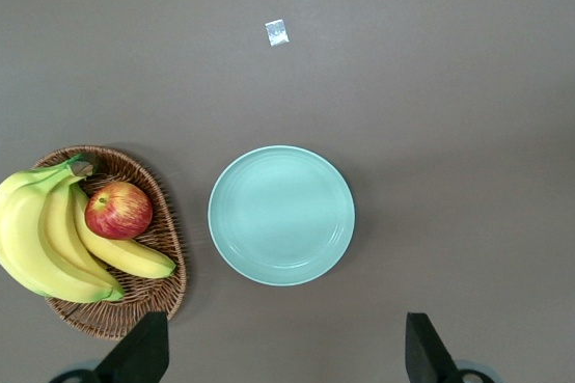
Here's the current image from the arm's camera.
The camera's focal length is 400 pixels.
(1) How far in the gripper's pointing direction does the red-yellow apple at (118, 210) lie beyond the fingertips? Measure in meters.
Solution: 0.322 m
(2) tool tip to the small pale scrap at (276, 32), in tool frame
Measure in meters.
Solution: 0.038 m to the left / 0.208 m up / 0.376 m forward
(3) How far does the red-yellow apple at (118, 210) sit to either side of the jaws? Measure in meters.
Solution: 0.227 m to the left
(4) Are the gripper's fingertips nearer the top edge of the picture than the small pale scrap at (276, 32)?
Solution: no
